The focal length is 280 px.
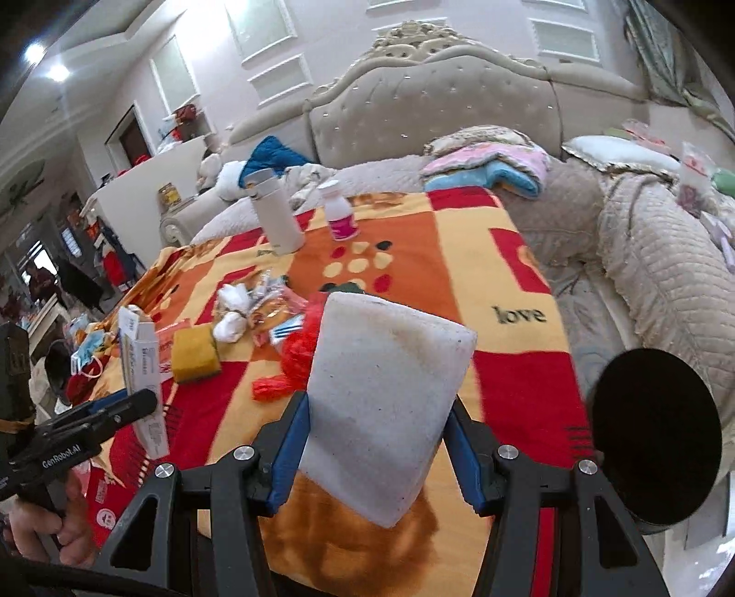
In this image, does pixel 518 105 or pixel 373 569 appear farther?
pixel 518 105

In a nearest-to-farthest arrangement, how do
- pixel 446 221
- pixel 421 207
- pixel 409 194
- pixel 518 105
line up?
pixel 446 221, pixel 421 207, pixel 409 194, pixel 518 105

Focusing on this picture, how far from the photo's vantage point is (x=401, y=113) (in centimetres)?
122.0

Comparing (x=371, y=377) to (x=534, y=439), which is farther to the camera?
(x=534, y=439)

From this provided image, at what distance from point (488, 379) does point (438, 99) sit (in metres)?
1.548

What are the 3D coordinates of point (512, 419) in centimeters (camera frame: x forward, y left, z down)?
(19.2, -11.1, 7.2)

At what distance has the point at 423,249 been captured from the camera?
1.304 feet

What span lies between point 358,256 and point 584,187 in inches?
40.95

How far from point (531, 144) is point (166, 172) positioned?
2.226 m

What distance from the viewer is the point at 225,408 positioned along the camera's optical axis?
0.282 metres

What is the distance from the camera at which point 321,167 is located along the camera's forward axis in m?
1.328

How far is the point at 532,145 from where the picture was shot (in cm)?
85.9

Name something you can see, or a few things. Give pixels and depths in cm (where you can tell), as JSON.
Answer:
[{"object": "black round bin", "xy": [657, 436]}, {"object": "white foam block", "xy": [385, 404], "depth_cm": 9.4}]

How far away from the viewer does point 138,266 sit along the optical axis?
1331 mm

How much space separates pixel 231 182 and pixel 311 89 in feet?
2.854

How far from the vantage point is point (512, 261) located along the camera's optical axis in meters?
0.333

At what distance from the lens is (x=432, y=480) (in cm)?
18.0

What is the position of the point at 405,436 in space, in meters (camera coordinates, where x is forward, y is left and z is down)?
(0.090, -0.012, 0.037)
